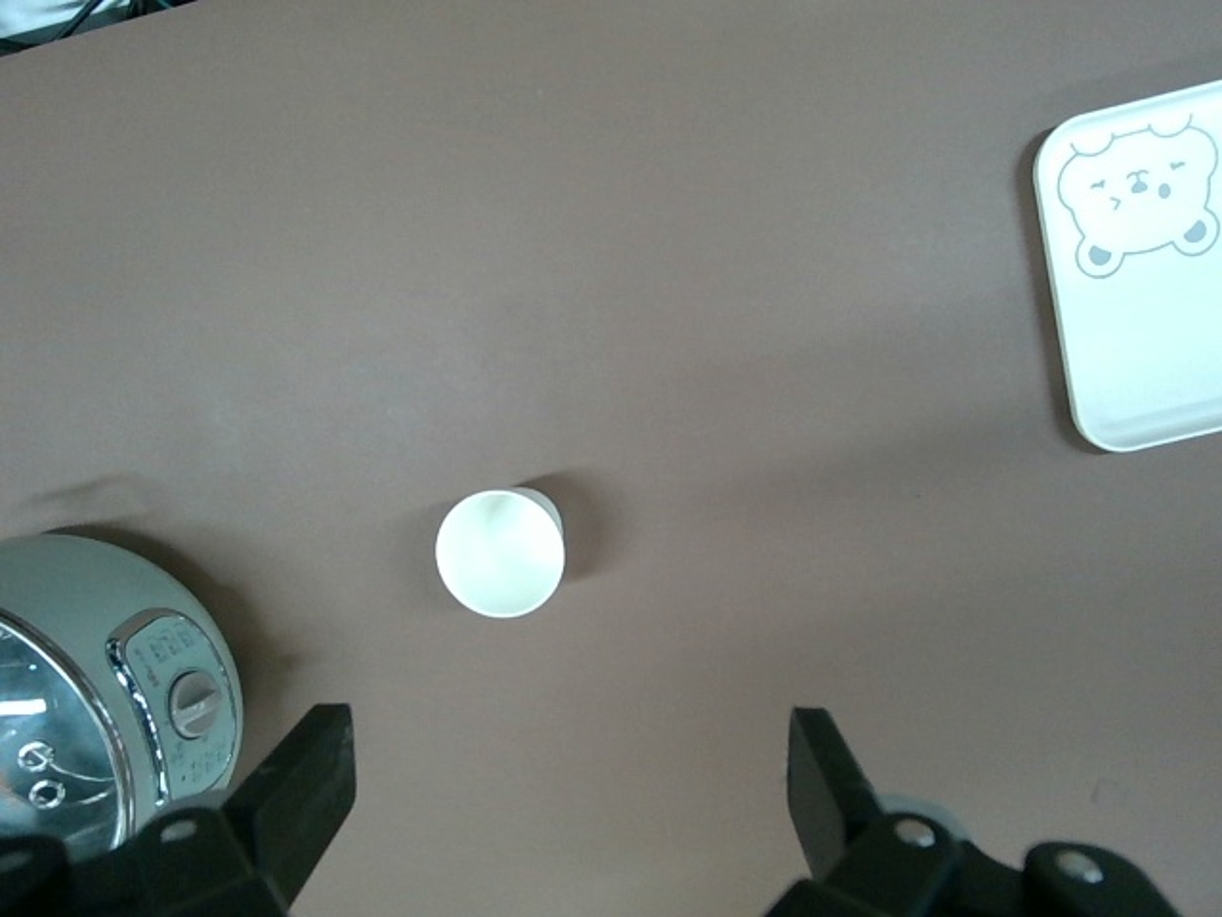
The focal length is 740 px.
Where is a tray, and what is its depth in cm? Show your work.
Location: (1127, 176)
Opposite edges: (1128, 106), (1128, 449)
Apparent size = 449 - 106 = 343 px
True size ≈ 22.4 cm
Distance = focal length * true size / apparent size = 740 * 22.4 / 343 = 48.3 cm
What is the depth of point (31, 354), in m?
0.514
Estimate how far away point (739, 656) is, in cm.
52.7
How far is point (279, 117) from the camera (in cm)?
49.3
